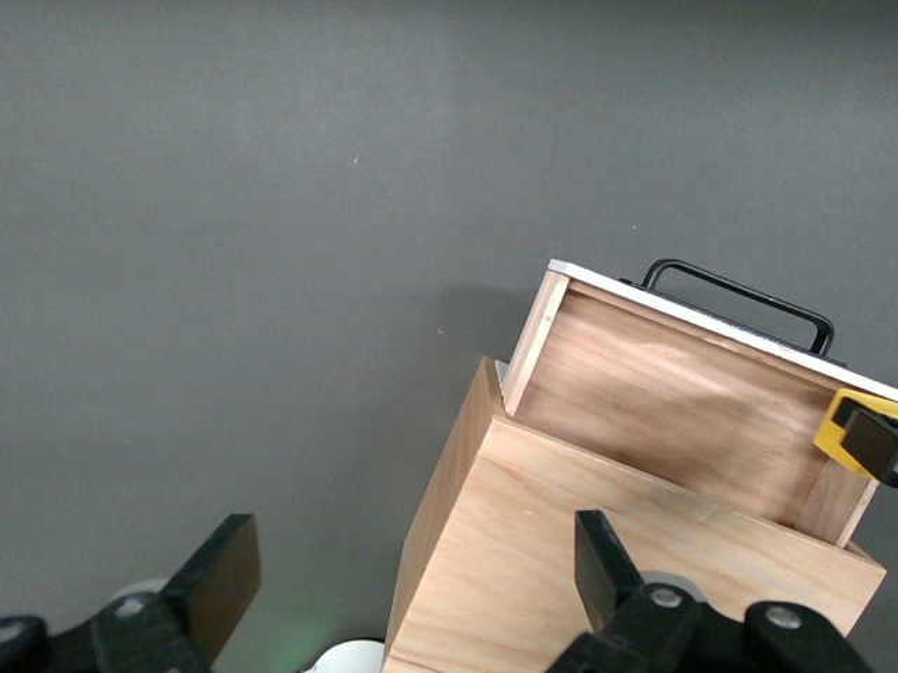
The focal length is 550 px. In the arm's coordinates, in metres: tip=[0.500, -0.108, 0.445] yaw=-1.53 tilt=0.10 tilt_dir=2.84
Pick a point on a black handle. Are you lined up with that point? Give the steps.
Black handle: pixel (824, 337)
Going straight down, the gripper lands at: (457, 325)
Offset right in the image ≈ 0.312 m
Offset up in the image ≈ 0.008 m, ignoring height (the point only appears below the landing spot because of the viewpoint)
Image right, in the arm's axes = (cos(yaw), sin(yaw)) = (cos(-1.53), sin(-1.53)) = (0.041, -0.999)
Image up, in the arm's axes = (-sin(yaw), cos(yaw)) = (0.999, 0.041)
Move = offset right × image right + offset up × image up = 0.312 × (0.041, -0.999) + 0.008 × (0.999, 0.041) = (0.021, -0.311) m
Target = tip + move = (0.500, -0.108) + (0.021, -0.311) = (0.521, -0.419) m
Distance to move = √(0.021² + (-0.311)²) = 0.312 m
Lined up (within 0.02 m)? 0.312 ≥ 0.02, so no
